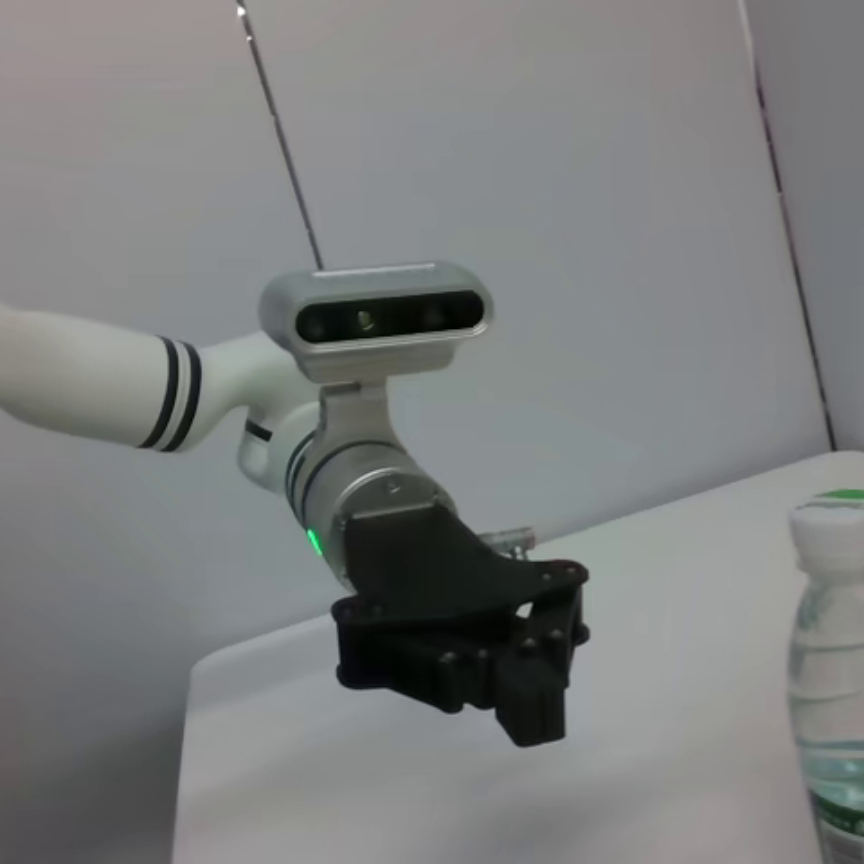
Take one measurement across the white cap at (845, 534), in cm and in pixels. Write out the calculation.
Actual size: about 2.7 cm
Edges: (835, 492), (854, 571)
Apparent size = sqrt((854 - 835)^2 + (571 - 492)^2) = 81 px
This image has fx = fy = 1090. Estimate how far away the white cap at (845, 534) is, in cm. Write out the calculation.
Distance from the camera = focal length * actual size / apparent size = 1090 * 2.7 / 81 = 36.3 cm
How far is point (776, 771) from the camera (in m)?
0.54
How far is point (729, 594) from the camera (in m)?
0.75
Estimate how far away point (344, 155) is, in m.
0.86
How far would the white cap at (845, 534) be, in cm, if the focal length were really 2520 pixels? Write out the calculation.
Distance from the camera = focal length * actual size / apparent size = 2520 * 2.7 / 81 = 84.0 cm
